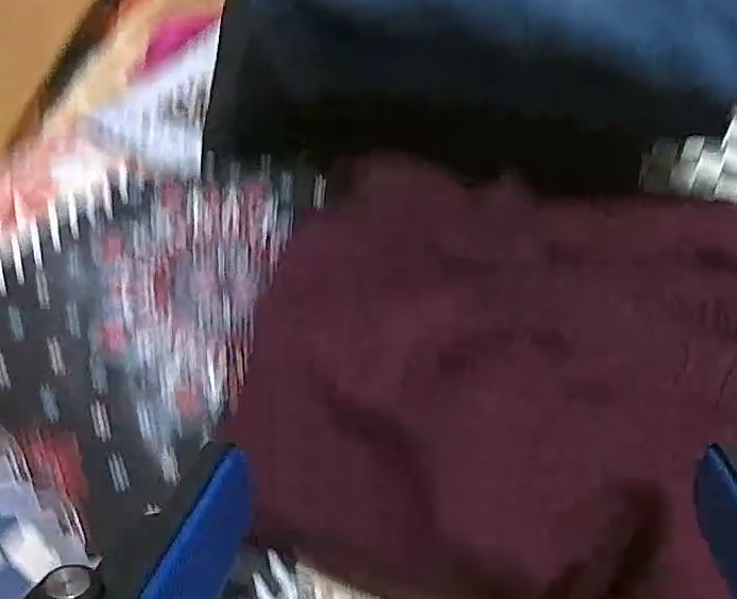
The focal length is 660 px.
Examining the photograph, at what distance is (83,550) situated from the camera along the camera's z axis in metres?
0.189

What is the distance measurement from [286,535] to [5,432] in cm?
10.5

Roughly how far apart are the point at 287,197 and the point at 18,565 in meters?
0.192

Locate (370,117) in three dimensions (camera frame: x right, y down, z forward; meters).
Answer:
(-0.001, -0.083, 0.292)

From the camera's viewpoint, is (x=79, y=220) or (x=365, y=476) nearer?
(x=365, y=476)

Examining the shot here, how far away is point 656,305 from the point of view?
10.78 inches

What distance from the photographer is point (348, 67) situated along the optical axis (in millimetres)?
261

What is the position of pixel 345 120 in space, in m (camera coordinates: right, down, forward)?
(-0.012, -0.083, 0.295)

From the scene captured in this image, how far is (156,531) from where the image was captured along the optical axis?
8.9 cm

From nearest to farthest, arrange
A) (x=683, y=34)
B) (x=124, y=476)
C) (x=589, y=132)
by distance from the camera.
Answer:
(x=124, y=476) → (x=683, y=34) → (x=589, y=132)

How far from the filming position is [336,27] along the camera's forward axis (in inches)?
9.46

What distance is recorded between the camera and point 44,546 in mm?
186

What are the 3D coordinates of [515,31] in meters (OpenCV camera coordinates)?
(0.055, -0.106, 0.236)

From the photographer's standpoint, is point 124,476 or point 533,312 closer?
point 124,476

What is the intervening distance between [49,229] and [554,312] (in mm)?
213

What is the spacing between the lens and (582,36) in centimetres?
23.6

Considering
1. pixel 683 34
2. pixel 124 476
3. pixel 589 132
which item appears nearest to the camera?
pixel 124 476

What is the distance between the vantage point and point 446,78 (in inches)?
10.30

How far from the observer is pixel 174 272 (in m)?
0.255

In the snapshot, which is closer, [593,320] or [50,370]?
[50,370]

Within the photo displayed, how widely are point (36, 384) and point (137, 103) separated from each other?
241mm

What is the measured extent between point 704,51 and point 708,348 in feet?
0.439

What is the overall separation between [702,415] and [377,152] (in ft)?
0.611
